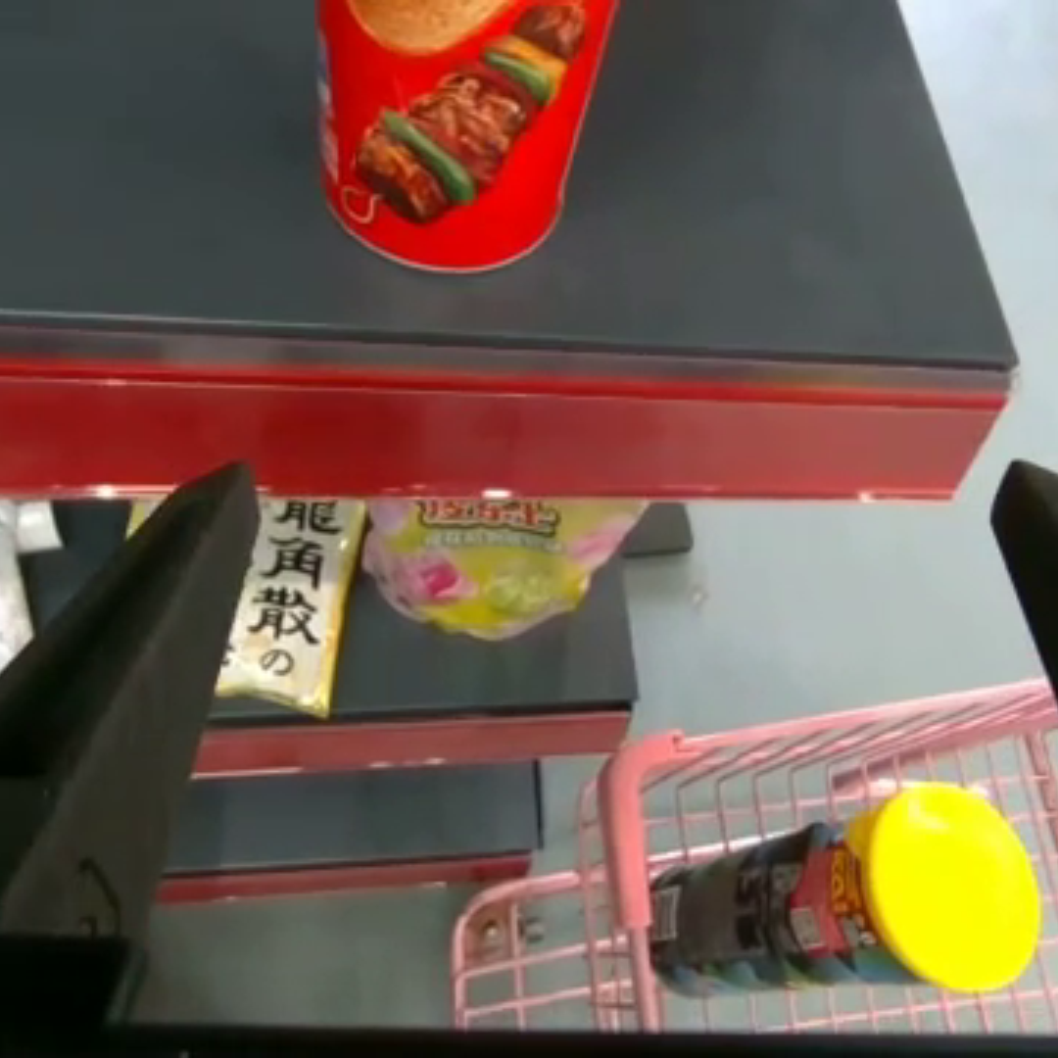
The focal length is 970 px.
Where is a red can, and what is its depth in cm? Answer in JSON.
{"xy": [454, 74], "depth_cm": 19.1}
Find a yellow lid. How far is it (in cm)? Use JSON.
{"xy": [950, 886], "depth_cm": 32.8}
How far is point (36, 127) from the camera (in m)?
0.247
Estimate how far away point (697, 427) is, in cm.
26.3
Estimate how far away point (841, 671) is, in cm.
126.8
